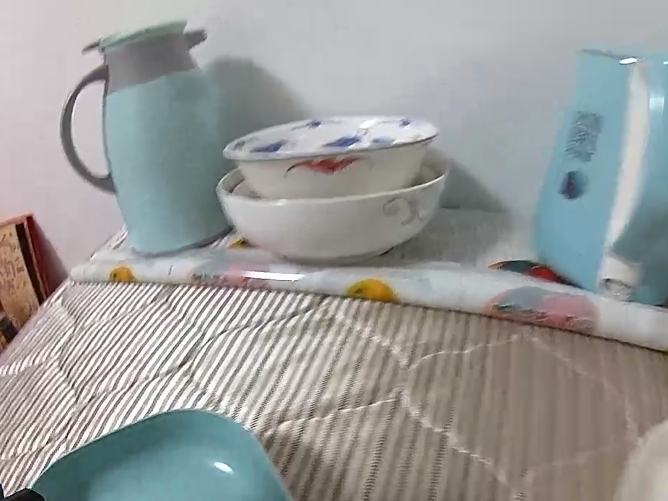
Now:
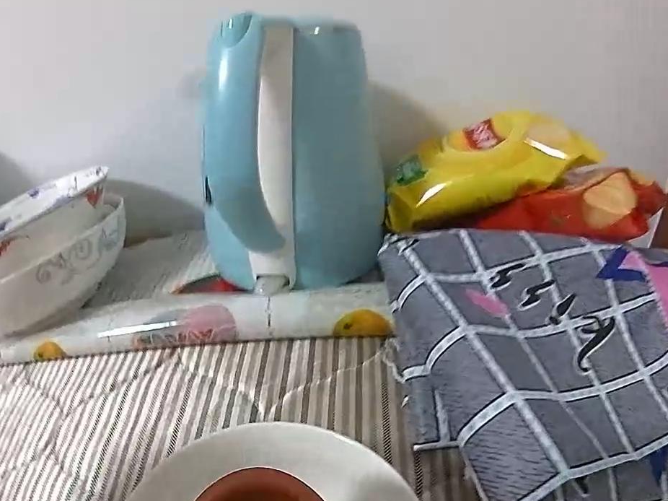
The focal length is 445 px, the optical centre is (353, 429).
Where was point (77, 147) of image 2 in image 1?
[372, 92]
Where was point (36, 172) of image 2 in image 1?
[311, 105]
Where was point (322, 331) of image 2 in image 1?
[659, 345]
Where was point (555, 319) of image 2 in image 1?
out of view
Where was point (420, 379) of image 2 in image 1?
out of view
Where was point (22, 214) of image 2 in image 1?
[299, 142]
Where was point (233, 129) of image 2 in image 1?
out of view
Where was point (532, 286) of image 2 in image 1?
out of view
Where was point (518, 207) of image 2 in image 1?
out of view
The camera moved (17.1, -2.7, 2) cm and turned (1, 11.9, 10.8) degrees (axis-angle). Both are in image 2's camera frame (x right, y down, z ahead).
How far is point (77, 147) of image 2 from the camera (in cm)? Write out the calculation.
In image 1: (372, 92)
Lens distortion: too large to triangulate
Depth by eye ≈ 32.6 cm
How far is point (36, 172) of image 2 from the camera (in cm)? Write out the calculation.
In image 1: (311, 105)
Lens distortion: too large to triangulate
Depth by eye ≈ 33.5 cm
